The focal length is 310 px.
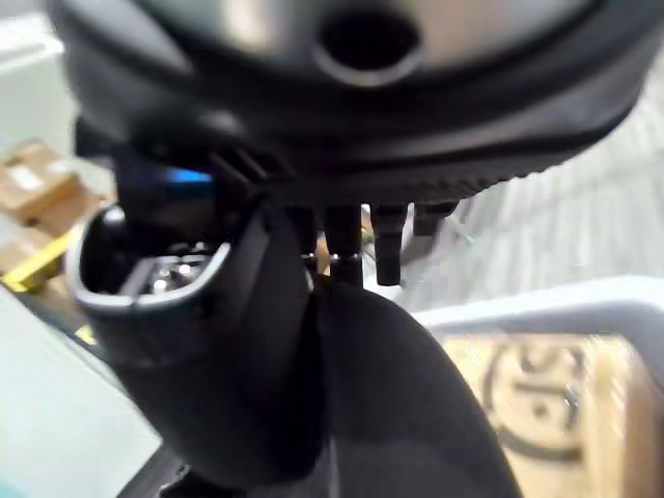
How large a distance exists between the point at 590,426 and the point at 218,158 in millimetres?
196

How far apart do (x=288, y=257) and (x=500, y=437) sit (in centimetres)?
17.8

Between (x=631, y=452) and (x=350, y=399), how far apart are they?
16.0cm

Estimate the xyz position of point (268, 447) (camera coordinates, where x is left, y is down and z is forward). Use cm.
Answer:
(1.4, 3.8, 6.1)

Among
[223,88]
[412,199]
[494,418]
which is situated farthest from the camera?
[494,418]

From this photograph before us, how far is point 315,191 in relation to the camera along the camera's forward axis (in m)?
0.061

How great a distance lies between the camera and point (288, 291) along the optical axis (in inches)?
2.48

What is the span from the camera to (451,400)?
0.062 m

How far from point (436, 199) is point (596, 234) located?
3.393 feet

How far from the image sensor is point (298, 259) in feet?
0.227

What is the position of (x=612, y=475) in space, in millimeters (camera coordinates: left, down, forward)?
(-118, 95, 131)

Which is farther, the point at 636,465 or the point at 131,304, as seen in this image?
the point at 636,465

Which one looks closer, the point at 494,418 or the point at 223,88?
the point at 223,88

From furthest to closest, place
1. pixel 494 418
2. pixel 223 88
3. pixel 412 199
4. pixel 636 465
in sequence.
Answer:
pixel 494 418
pixel 636 465
pixel 412 199
pixel 223 88

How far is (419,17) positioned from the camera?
0.039 meters

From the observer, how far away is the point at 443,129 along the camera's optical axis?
0.049 metres

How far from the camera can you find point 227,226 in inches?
2.15

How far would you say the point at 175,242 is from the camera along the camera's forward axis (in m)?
0.055

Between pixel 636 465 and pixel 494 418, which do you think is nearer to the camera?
pixel 636 465

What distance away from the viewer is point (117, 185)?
0.053 m

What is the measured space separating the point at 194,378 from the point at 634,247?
1.033 meters

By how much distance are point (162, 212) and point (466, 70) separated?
52mm

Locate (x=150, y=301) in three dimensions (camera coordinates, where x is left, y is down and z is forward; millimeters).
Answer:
(27, 7, 45)
